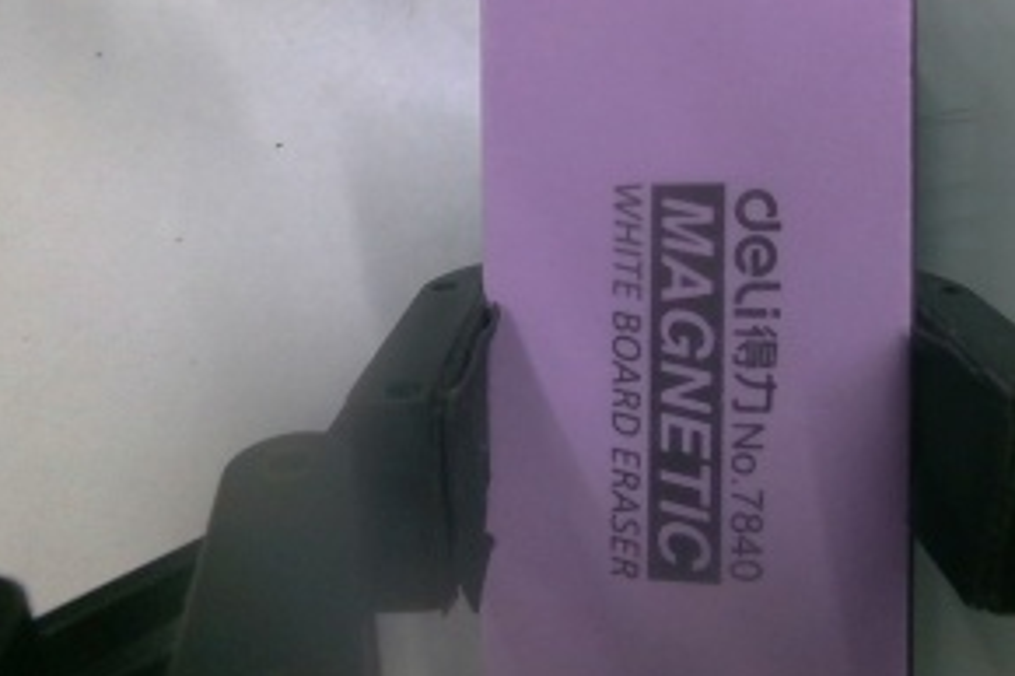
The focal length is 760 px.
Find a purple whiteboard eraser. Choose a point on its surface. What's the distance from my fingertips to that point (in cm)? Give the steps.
Where the fingertips would meet: at (678, 320), depth ≈ 11.2 cm
Purple whiteboard eraser: at (698, 33), depth ≈ 7.5 cm
Forward = object depth - fingertip depth = 7.5 - 11.2 = -3.7 cm
Right of the fingertips ≈ -0.1 cm
Down from the fingertips ≈ -3.1 cm
Straight-line distance = sqrt(forward^2 + right^2 + down^2) = sqrt((-3.7)^2 + (-0.1)^2 + (-3.1)^2) = 4.8 cm
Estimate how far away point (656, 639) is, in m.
0.08
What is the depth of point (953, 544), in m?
0.07
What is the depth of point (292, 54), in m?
0.17
